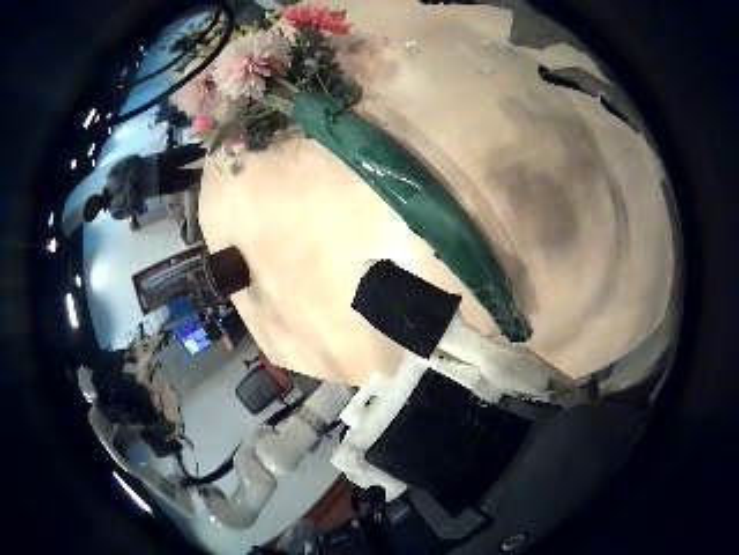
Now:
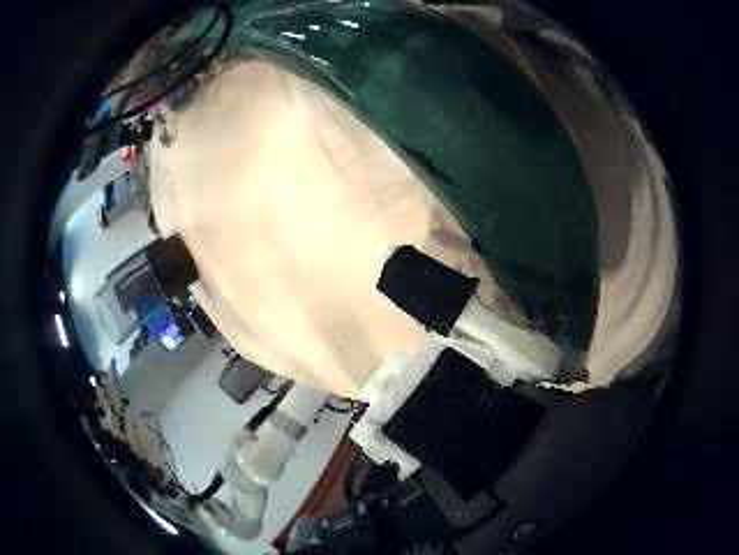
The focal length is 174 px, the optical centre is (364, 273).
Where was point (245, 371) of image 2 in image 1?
[266, 382]
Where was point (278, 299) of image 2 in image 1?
[331, 298]
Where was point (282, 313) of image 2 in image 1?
[332, 309]
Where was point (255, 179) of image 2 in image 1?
[329, 221]
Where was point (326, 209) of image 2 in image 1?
[374, 242]
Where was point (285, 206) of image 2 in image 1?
[349, 239]
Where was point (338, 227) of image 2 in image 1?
[380, 252]
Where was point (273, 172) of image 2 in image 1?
[343, 219]
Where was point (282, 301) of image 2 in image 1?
[335, 300]
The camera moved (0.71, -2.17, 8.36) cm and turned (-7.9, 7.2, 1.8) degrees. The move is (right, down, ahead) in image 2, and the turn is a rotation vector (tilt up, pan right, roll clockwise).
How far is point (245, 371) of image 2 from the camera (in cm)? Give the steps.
In image 1: (266, 382)
Lens distortion: too large to triangulate
Depth ≈ 160.5 cm
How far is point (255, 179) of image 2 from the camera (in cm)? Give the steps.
In image 1: (329, 221)
Lens distortion: too large to triangulate
Depth ≈ 9.7 cm
